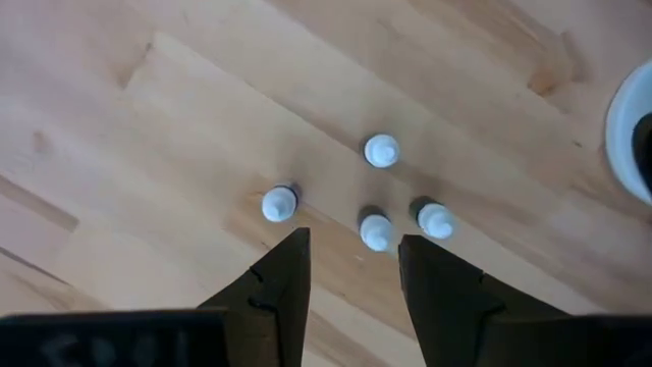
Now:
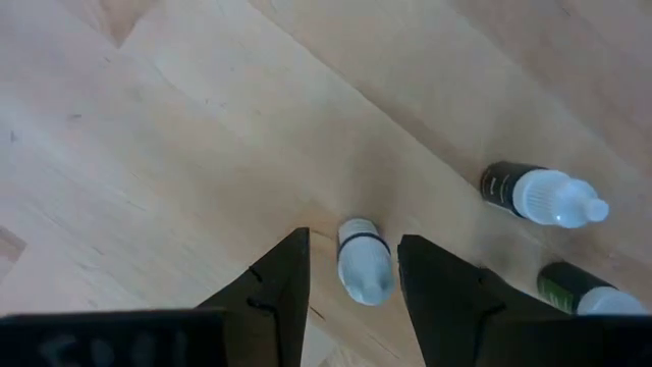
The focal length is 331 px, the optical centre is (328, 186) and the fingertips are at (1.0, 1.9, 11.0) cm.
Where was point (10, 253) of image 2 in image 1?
[68, 226]
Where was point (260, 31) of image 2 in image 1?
[211, 72]
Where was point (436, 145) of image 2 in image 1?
[330, 130]
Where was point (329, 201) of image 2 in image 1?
[265, 172]
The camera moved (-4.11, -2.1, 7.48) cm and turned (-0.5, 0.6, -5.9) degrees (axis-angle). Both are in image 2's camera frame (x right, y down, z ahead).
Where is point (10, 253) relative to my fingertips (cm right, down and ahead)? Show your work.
Same point in image 1: (68, 226)
Lens distortion: small
Corrected for the turn = (68, 226) rotated by (0.5, -0.6, 5.9) degrees = (60, 196)
Shift in y = 196 - 253 = -57 px
Pixels from centre = 196 - 186 = 10 px
Depth = (focal length · move down - pixels from centre · move ahead) / shift = (331 · (-2.1) - 10 · 7.48) / (-57) = (-695.1 - 74.8) / (-57) = -769.9 / (-57) = 13.5 cm
Right of the camera = (x - centre x) · depth / focal length = (10 - 328) · 13.5 / 331 = -13.0 cm
Down from the camera = (y - centre y) · depth / focal length = (253 - 186) · 13.5 / 331 = 2.7 cm
Offset = (right, down, depth) - fingertips = (-13.0, 2.7, 13.5) - (1.0, 1.9, 11.0) = (-14.0, 0.8, 2.5) cm
If I closed now, would that point be between the fingertips? no
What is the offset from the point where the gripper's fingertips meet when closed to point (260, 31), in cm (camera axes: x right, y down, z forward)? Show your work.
Same point in image 1: (211, 72)
Lens distortion: small
Corrected for the turn = (211, 72) rotated by (0.5, -0.6, 5.9) degrees = (219, 57)
Shift in x = 219 - 260 = -41 px
Pixels from centre = 219 - 328 = -109 px
Depth = (focal length · move right - pixels from centre · move ahead) / shift = (331 · (-4.11) - (-109) · 7.48) / (-41) = (-1360.41 - (-815.32)) / (-41) = -545.09 / (-41) = 13.3 cm
Right of the camera = (x - centre x) · depth / focal length = (260 - 328) · 13.3 / 331 = -2.7 cm
Down from the camera = (y - centre y) · depth / focal length = (31 - 186) · 13.3 / 331 = -6.2 cm
Offset = (right, down, depth) - fingertips = (-2.7, -6.2, 13.3) - (1.0, 1.9, 11.0) = (-3.7, -8.1, 2.3) cm
If I closed now, would that point be between the fingertips? no
